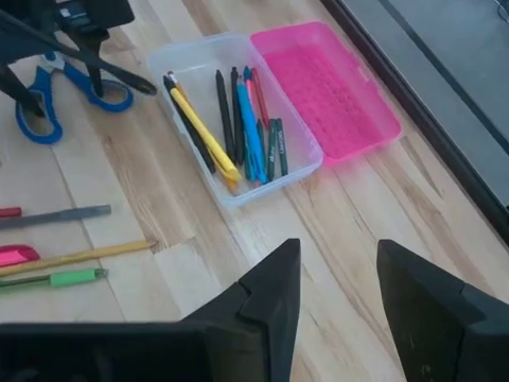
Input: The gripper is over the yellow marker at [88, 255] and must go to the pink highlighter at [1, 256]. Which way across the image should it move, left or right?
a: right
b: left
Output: b
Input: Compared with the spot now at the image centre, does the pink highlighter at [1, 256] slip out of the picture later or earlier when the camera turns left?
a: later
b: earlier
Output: a
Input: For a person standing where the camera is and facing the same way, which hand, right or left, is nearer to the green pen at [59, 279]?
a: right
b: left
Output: b
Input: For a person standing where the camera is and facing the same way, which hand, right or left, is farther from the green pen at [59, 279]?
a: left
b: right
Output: b
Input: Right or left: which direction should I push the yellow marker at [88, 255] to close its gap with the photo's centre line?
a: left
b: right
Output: b
